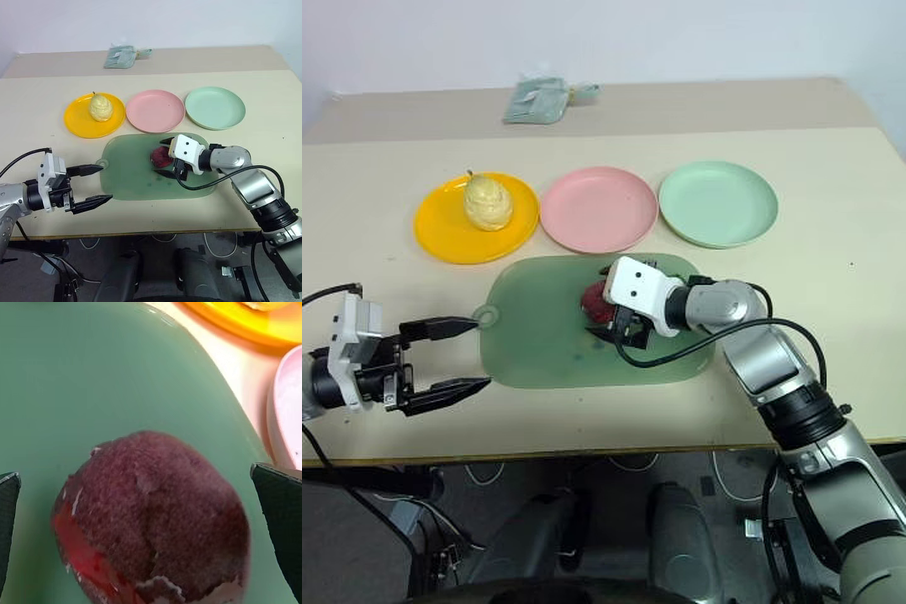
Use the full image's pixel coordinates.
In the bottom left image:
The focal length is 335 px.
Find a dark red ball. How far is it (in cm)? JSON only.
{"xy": [153, 530], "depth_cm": 8.9}
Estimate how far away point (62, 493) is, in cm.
10.5
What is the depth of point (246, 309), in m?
0.275
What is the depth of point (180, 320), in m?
0.247
